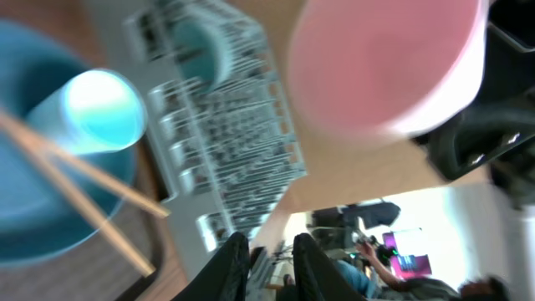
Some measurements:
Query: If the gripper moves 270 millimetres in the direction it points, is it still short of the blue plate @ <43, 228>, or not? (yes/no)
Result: No
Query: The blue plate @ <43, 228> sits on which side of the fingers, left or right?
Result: Left
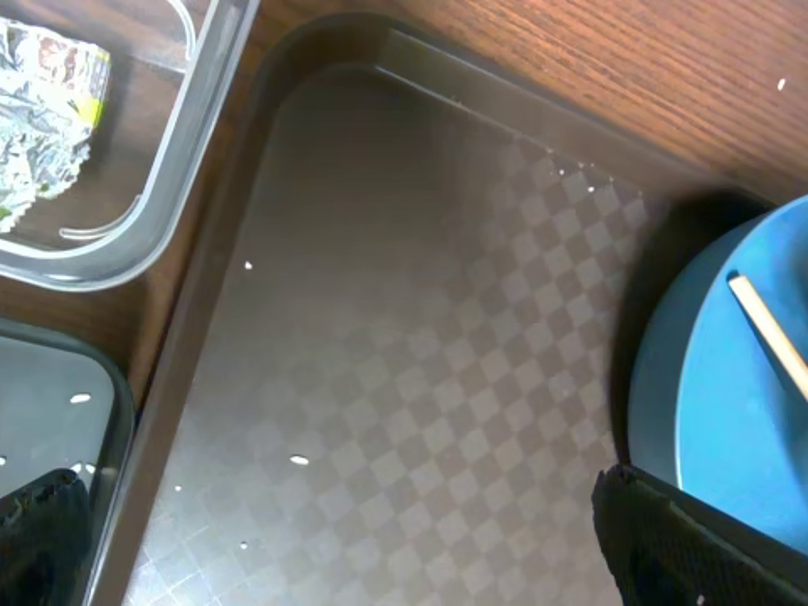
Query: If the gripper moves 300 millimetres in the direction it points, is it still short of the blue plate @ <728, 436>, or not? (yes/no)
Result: No
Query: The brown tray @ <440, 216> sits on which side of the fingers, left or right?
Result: Right
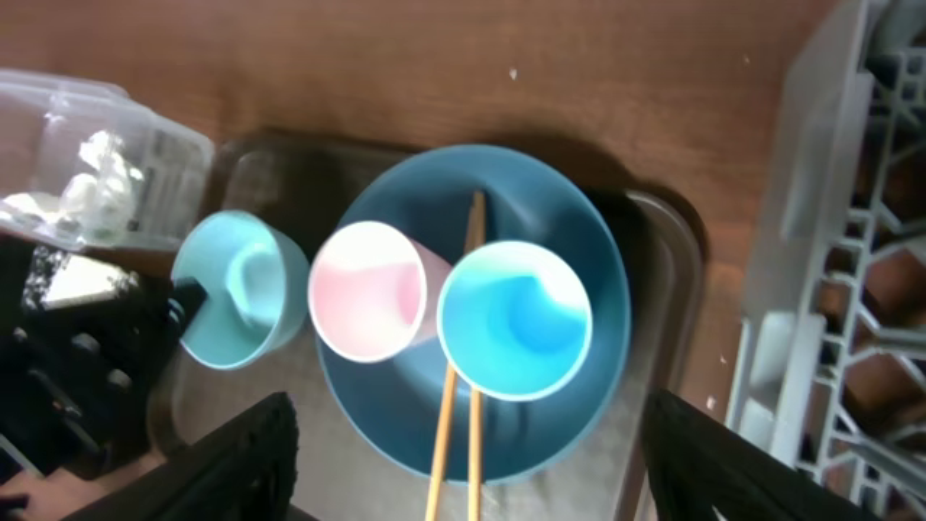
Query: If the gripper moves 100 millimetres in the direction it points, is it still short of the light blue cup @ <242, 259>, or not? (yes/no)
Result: Yes
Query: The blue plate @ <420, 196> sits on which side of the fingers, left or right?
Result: Left
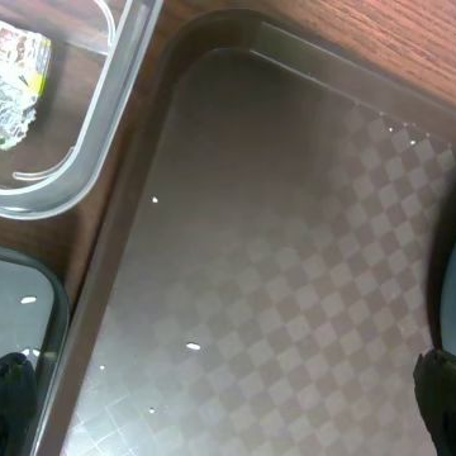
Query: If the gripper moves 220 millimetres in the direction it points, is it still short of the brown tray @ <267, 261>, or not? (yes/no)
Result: No
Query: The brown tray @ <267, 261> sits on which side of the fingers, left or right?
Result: Right
